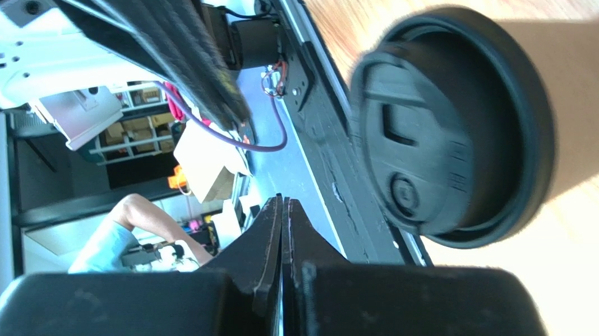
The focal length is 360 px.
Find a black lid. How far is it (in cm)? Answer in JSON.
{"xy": [452, 125], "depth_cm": 10.6}
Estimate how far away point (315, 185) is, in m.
0.50
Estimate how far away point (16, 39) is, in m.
0.36
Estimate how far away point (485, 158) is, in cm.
10.4
